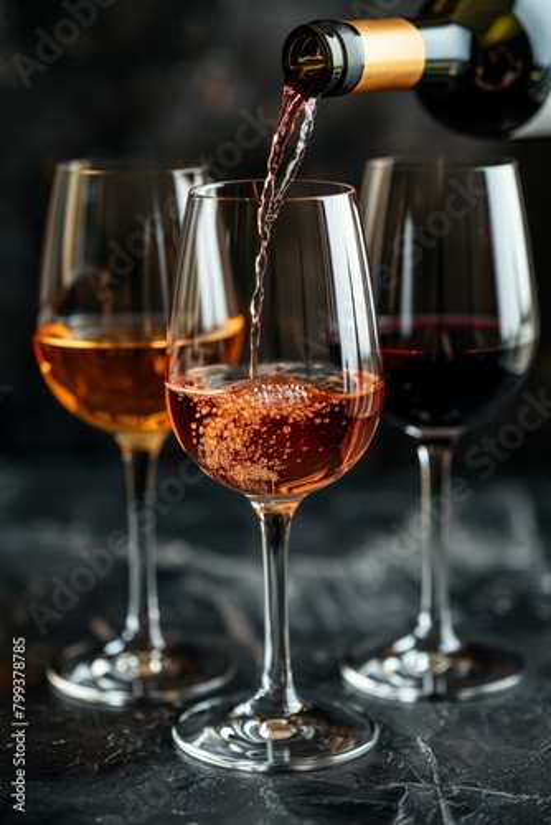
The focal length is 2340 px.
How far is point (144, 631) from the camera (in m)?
1.013
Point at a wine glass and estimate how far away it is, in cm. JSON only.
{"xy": [276, 428], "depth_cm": 84.5}
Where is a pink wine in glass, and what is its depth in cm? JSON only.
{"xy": [274, 426], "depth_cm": 84.4}
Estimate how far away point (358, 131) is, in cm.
124.6
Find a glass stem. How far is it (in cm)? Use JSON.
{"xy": [276, 617], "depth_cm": 89.8}
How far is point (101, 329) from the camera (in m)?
0.966
